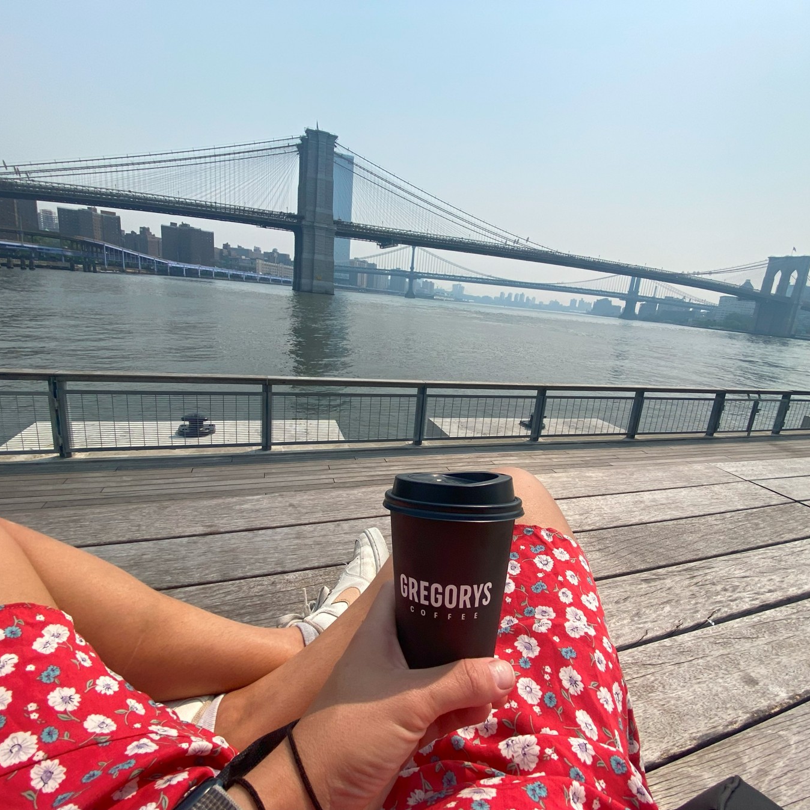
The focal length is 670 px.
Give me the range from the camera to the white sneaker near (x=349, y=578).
0.857 m.

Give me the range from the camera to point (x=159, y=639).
0.636 m.

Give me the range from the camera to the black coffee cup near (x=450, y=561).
0.440 m.

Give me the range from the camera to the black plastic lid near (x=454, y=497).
0.423 m.

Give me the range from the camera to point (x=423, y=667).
0.462 m.

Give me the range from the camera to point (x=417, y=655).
0.462 m.

